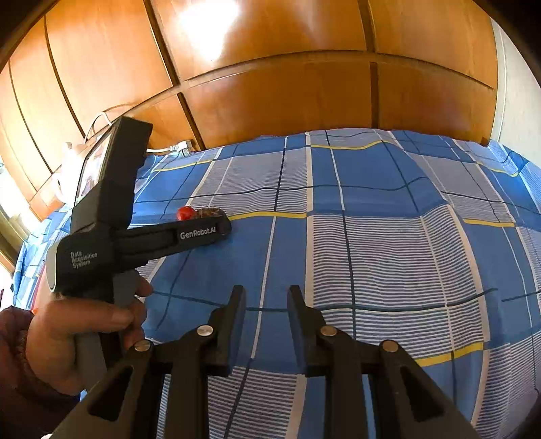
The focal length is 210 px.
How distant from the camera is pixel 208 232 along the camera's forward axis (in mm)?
143

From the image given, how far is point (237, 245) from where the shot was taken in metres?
0.220

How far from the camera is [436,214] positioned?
6.73 inches

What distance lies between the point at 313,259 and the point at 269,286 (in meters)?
0.047

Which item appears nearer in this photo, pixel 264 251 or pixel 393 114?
pixel 264 251

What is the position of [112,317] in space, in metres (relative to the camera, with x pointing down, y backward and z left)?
(0.049, -0.093, 0.093)

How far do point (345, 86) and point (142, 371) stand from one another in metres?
0.457

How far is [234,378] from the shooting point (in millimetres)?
130

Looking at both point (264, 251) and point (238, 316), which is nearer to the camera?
point (238, 316)

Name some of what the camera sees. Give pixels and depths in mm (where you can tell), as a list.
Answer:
- brown fruit [210,212]
- tomato [187,212]: 238 mm

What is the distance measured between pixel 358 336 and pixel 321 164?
0.764ft

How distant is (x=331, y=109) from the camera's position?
343 mm

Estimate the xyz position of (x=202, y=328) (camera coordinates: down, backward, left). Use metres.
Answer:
(0.039, -0.078, 0.027)

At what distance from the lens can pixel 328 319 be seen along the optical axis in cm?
14.7

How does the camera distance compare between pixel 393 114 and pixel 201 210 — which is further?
pixel 393 114

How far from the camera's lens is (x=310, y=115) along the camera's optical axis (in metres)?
0.360

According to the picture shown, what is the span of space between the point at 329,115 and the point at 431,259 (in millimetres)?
331

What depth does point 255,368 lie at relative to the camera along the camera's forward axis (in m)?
0.134
